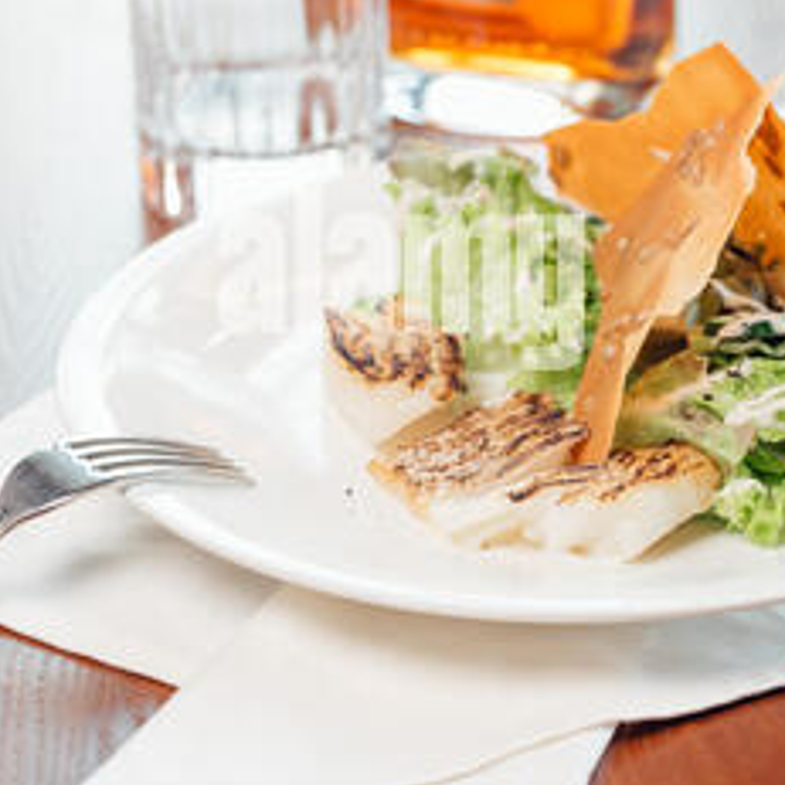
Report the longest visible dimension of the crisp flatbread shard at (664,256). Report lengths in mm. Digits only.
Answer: 102
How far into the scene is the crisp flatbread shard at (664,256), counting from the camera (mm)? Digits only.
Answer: 807
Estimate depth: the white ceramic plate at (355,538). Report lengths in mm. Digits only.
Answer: 769
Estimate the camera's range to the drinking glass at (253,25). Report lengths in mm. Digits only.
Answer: 1009
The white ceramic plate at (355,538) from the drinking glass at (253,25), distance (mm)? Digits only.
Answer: 280
